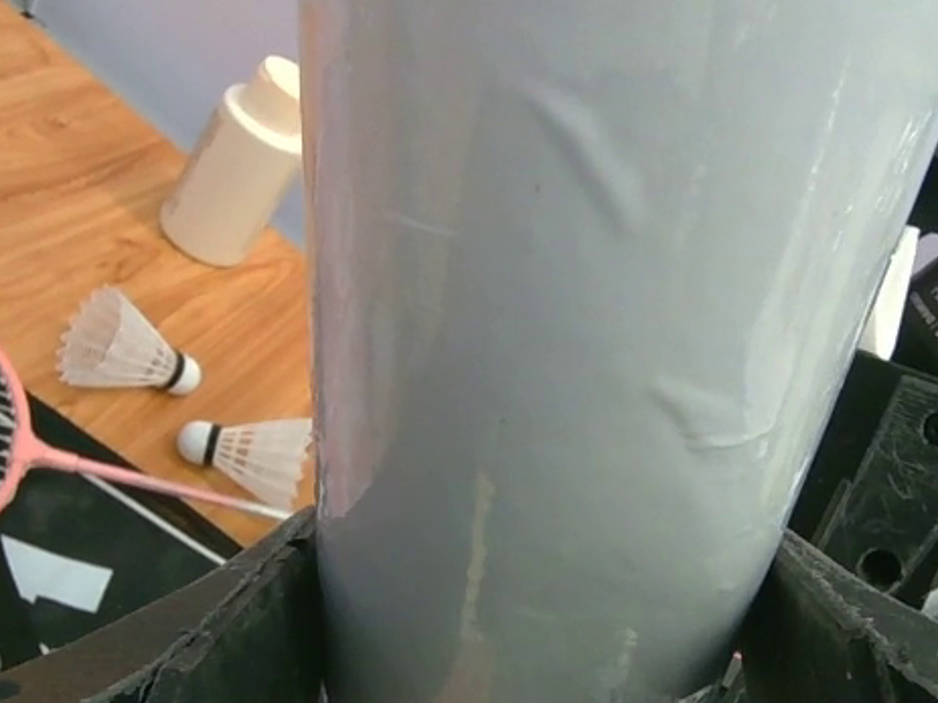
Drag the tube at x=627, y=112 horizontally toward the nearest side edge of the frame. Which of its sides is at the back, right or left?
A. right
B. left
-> B.
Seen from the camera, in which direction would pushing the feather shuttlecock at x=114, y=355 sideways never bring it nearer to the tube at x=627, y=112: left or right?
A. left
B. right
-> A.
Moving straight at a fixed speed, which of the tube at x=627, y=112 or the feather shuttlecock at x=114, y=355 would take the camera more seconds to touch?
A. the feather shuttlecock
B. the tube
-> A.
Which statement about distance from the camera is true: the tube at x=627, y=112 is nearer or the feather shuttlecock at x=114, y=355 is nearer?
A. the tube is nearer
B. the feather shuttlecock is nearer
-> A.
